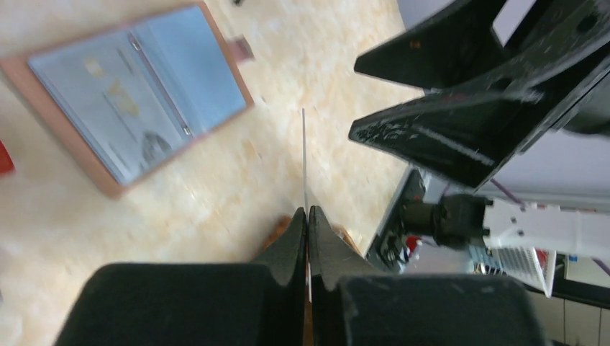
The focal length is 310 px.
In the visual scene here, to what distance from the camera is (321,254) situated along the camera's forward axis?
8.9 centimetres

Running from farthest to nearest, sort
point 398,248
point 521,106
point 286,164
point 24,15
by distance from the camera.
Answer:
point 398,248
point 286,164
point 24,15
point 521,106

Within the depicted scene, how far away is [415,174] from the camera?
613mm

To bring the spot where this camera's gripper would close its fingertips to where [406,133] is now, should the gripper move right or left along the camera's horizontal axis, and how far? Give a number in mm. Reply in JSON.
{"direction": "right", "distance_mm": 54}

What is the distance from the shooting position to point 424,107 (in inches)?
6.24

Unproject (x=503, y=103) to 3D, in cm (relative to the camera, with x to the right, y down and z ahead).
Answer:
(9.4, -3.4, 14.9)

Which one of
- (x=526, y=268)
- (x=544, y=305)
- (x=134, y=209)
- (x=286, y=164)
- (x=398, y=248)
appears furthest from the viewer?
(x=544, y=305)

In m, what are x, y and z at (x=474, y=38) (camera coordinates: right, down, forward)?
(0.110, -0.090, 0.206)

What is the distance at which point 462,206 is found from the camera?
19.15 inches

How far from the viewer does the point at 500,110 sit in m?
0.152

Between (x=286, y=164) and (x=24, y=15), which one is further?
(x=286, y=164)

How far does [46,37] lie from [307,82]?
252 millimetres

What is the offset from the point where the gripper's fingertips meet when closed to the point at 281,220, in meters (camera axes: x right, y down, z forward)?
(-0.033, 0.036, 0.211)

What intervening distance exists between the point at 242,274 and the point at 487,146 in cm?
16.7

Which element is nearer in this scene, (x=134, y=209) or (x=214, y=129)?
(x=134, y=209)

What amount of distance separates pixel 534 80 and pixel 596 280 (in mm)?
5296

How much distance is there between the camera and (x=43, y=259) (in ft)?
0.659

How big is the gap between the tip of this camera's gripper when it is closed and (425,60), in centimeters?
14.9

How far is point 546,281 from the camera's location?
0.854 meters

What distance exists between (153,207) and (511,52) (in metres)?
0.276

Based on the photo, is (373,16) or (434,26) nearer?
(434,26)

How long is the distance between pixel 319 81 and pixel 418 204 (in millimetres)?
299

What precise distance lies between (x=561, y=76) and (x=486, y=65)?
0.261 feet

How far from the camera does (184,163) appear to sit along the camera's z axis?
0.271 meters

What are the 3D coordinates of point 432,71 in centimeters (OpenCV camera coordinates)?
(9.0, -7.5, 22.7)

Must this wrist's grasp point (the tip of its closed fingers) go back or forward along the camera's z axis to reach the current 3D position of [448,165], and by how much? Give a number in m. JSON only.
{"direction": "forward", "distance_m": 0.030}

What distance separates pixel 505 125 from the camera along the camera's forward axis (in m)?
0.155
